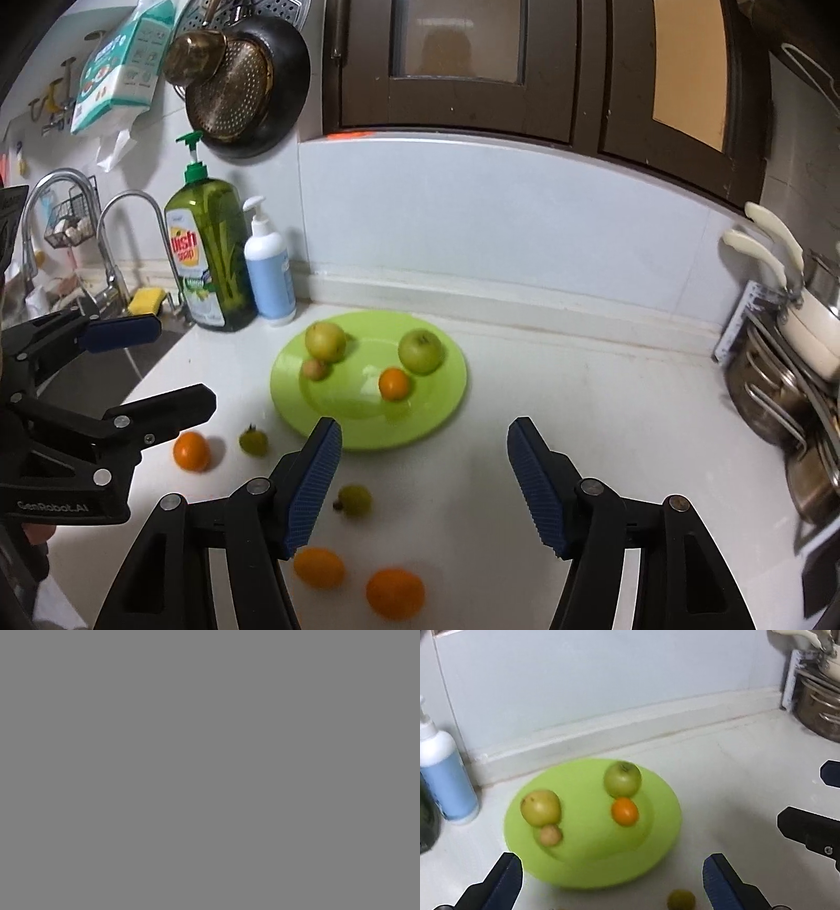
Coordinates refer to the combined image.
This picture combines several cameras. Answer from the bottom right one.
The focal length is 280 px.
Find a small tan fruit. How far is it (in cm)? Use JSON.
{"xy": [550, 834], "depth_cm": 30.8}
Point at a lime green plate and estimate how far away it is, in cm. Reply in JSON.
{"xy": [661, 837], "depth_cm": 31.1}
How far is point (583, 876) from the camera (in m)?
0.28
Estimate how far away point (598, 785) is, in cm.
40.2
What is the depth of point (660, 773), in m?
0.43
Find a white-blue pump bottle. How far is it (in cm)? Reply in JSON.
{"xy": [445, 769], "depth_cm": 29.7}
